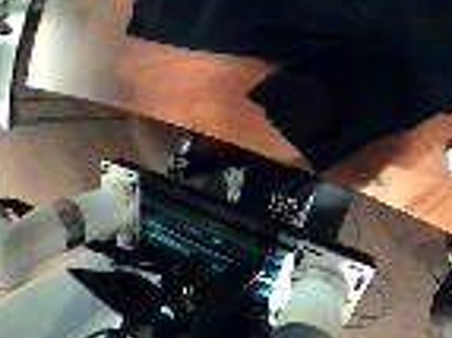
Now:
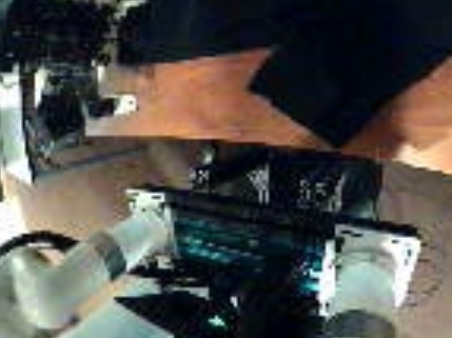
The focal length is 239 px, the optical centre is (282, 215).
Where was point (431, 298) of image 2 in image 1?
[374, 324]
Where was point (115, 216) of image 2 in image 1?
[82, 182]
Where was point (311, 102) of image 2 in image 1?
[303, 123]
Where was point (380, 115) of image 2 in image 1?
[364, 151]
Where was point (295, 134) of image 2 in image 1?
[281, 149]
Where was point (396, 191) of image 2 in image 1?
[360, 219]
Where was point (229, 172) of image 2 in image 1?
[204, 165]
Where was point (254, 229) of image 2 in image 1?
[220, 227]
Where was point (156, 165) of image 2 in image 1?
[132, 140]
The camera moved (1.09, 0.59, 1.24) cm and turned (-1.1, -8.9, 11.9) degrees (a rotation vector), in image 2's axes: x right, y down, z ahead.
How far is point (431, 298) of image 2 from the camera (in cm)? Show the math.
In image 1: (374, 324)
Lens distortion: too large to triangulate
Depth ≈ 106.8 cm
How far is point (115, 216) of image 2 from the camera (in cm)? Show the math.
In image 1: (82, 182)
Lens distortion: too large to triangulate
Depth ≈ 174.2 cm
